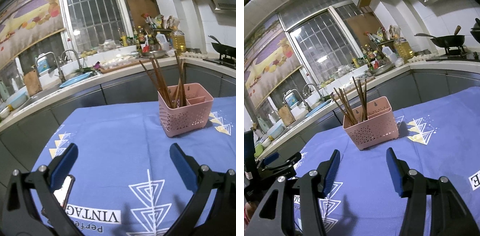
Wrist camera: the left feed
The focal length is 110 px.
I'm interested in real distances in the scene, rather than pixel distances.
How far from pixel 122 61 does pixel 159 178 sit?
778 millimetres

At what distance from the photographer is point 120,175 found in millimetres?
252

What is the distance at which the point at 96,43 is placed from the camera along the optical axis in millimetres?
1139

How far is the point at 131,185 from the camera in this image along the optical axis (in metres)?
0.224

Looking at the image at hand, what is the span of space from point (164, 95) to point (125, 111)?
0.692ft

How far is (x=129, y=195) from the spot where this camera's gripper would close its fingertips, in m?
0.160

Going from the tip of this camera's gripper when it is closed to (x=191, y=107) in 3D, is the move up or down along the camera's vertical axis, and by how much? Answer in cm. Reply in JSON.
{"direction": "up", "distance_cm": 5.7}

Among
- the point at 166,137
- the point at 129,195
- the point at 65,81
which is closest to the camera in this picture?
the point at 129,195

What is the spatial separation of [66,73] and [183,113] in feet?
3.759

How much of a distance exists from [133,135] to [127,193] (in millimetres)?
183

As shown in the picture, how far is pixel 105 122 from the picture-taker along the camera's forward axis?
17.54 inches

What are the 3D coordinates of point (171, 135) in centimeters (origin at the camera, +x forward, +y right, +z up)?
(30.1, 15.8, -5.4)

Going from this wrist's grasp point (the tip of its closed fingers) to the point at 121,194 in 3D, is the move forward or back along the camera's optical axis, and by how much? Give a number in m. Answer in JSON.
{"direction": "forward", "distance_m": 0.079}

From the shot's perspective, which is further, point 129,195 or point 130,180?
point 130,180

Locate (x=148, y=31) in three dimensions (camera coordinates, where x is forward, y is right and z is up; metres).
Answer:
(0.941, 0.327, 0.966)

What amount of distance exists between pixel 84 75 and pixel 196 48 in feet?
3.955

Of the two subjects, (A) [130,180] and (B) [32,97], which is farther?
(B) [32,97]

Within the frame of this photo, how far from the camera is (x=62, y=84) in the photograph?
0.799 meters

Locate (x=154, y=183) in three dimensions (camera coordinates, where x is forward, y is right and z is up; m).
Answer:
(0.214, 0.081, -0.150)

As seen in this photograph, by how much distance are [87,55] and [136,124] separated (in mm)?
1007

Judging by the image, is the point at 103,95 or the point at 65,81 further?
the point at 65,81

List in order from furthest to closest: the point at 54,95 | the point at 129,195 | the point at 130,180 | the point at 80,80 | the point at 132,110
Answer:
1. the point at 80,80
2. the point at 54,95
3. the point at 132,110
4. the point at 130,180
5. the point at 129,195

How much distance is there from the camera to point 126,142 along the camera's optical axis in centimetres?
33.6

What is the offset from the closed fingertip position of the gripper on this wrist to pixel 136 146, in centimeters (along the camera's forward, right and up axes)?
(18.2, 4.7, -5.0)

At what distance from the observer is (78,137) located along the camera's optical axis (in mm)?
400

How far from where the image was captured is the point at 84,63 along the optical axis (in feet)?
3.405

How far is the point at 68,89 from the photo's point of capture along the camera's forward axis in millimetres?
639
